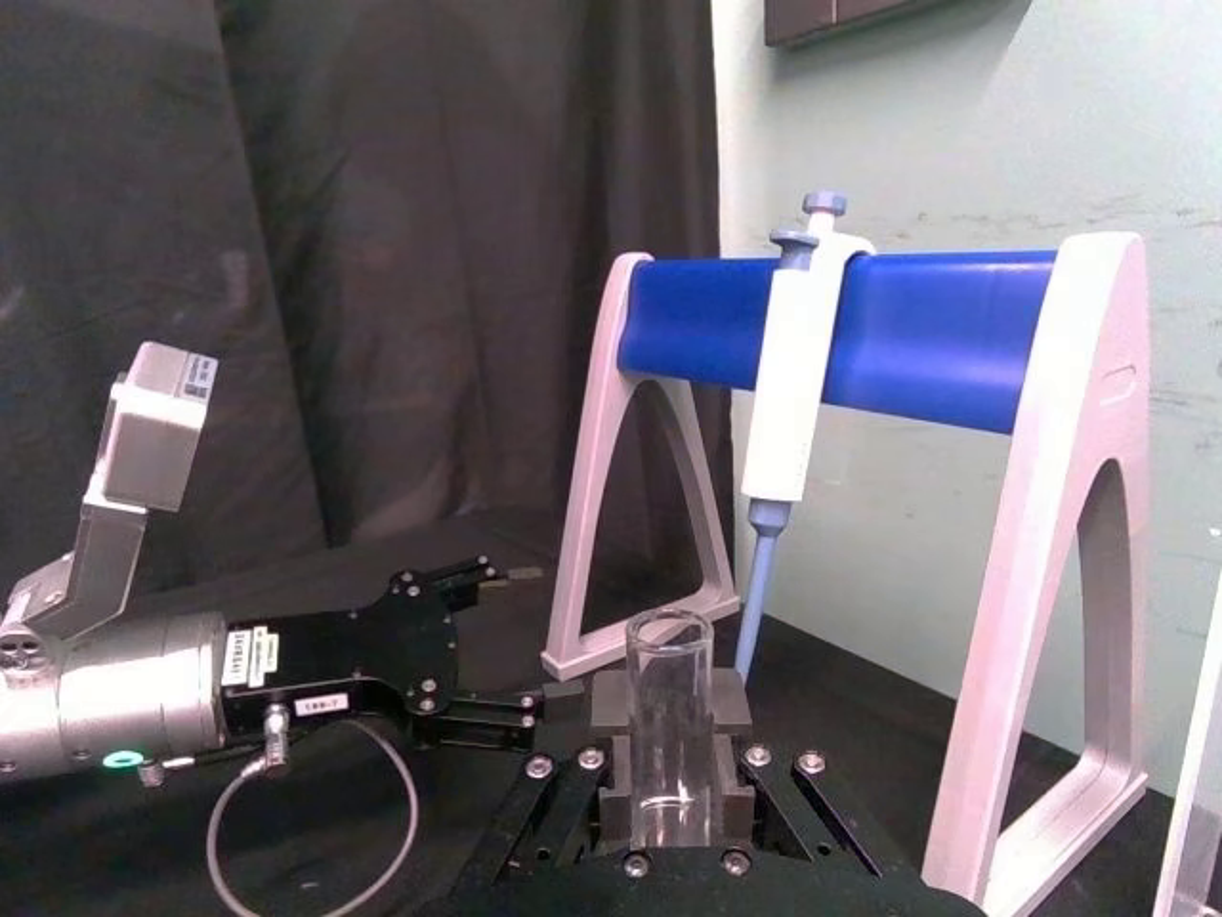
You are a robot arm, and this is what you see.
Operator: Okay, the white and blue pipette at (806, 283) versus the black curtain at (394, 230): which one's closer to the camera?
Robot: the white and blue pipette
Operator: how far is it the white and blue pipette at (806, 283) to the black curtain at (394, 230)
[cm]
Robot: 51.9 centimeters
